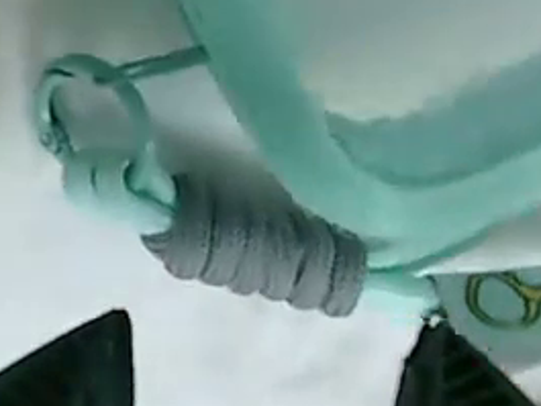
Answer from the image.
### What distance separates the surface at (231, 109) from the camera? No need to be exact.
Its depth is about 153 mm.

### The surface at (37, 251) from the surface at (490, 194), distance? No need to be exact.
Close to 82 mm.

### From where this photo was taken, how far away is the surface at (490, 194)? No need to be exact.
172 mm from the camera.

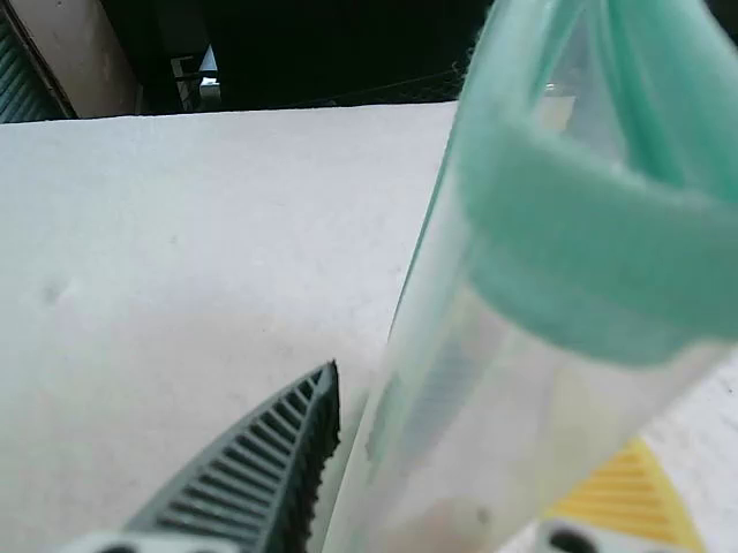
### What distance separates the surface at (680, 431) from the camera? No need to be exact.
Its depth is about 252 mm.

### The surface at (125, 80) from the surface at (215, 407), distance? No need to be exact.
Close to 1243 mm.

### From where this photo was taken, how far away is the surface at (180, 392)? No need to be exact.
261 mm from the camera.

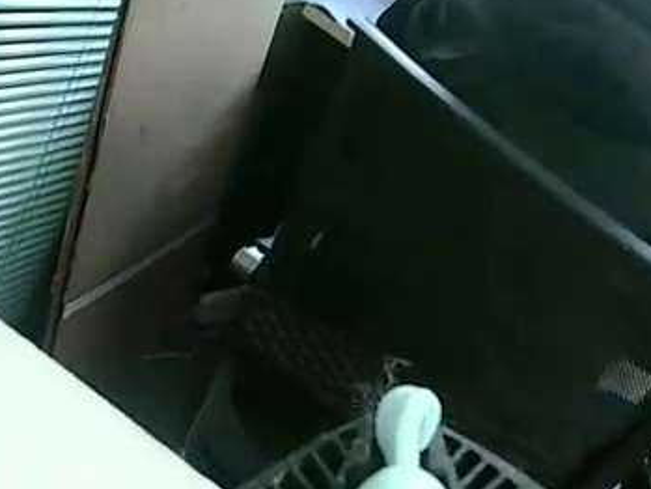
### What distance separates the surface at (181, 221) from the camera? No need to be exact.
Its depth is about 1543 mm.

### The surface at (64, 279) from the surface at (75, 260), distance? No need to be exact.
Close to 38 mm.

### From where this photo was taken, how far away is the surface at (41, 439)? No need to be exact.
536 mm from the camera.

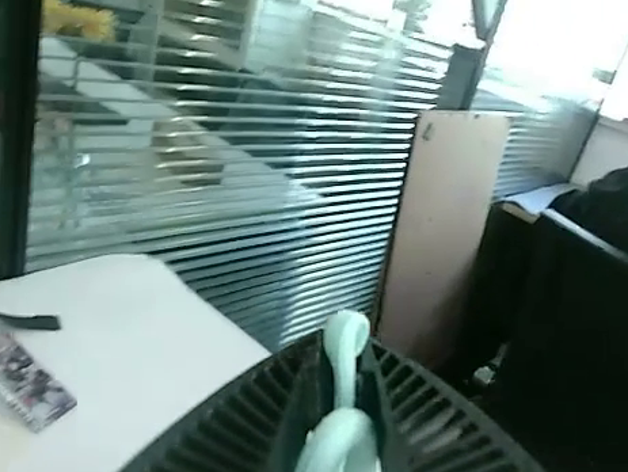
### What distance separates the surface at (175, 27) from the camera? No need to be exact.
Its depth is about 826 mm.

### The surface at (522, 404) from the surface at (583, 60), distance? No need to be exact.
Close to 1257 mm.

### From where this photo was taken, how far away is the surface at (235, 205)? No need to be exact.
1028 mm from the camera.

